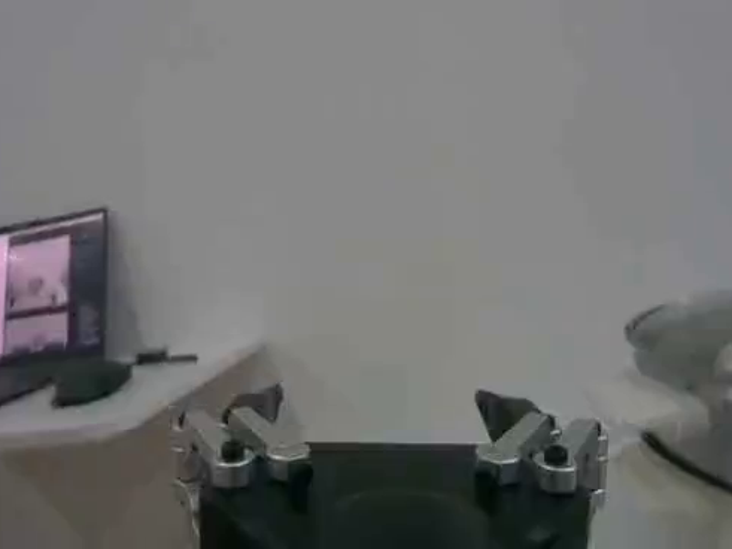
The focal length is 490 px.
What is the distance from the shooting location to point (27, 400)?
57.8 cm

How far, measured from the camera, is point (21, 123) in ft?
2.793

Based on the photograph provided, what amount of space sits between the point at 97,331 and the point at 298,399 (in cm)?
33.5

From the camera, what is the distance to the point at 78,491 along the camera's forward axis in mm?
881

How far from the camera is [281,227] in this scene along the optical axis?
0.756 metres

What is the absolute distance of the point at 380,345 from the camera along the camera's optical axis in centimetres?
73.8

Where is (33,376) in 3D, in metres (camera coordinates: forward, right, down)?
(0.688, -0.475, 0.146)

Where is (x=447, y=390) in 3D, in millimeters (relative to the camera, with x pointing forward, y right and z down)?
(722, 120, 169)

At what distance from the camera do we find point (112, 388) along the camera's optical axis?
1.782 feet

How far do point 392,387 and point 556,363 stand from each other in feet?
0.772

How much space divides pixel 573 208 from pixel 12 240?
0.915 meters

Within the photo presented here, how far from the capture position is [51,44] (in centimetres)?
82.6

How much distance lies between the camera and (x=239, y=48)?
0.747 metres

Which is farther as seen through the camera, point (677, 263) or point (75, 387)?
point (677, 263)

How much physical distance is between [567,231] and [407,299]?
23.7cm

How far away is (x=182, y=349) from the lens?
784mm

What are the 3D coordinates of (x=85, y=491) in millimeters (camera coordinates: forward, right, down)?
(878, -511, 395)

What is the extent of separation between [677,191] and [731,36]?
18.8cm

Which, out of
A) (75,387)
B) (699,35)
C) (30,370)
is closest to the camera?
(75,387)

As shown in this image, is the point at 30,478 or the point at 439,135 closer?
the point at 439,135

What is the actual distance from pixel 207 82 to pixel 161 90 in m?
0.084

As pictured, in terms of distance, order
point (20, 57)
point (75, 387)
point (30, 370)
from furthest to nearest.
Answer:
point (20, 57) → point (30, 370) → point (75, 387)

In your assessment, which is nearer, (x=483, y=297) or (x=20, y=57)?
(x=483, y=297)
